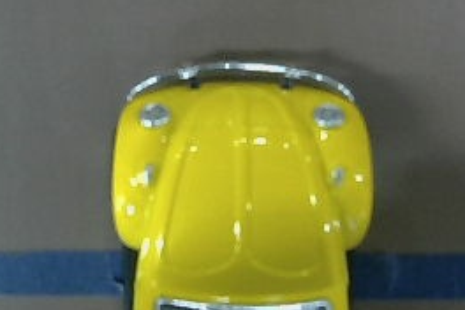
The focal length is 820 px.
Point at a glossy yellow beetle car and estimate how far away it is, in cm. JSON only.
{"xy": [240, 159], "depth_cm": 13.8}
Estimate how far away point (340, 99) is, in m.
0.146
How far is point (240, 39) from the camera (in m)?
0.163
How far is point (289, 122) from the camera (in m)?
0.141
